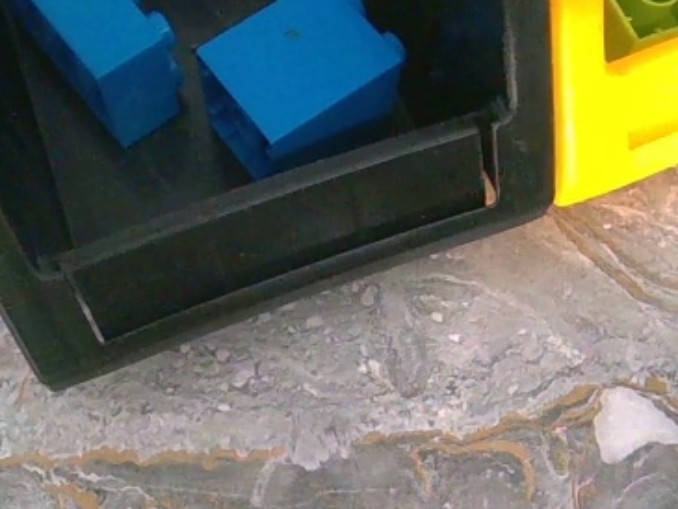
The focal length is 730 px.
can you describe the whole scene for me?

a black plastic bin holding two blue blocks takes up most of the upper part of the view. to its right is the edge of a yellow container with a green piece inside. they're both resting on a grey, stone-look surface with brownish veins and a white patch.

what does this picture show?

a black bin with blue blocks in it sits on a stone-patterned surface, next to part of a yellow container with something green inside.

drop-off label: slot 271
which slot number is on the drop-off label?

slot 271

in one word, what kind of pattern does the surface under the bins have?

marbled

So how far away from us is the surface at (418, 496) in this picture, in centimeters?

17.1 cm

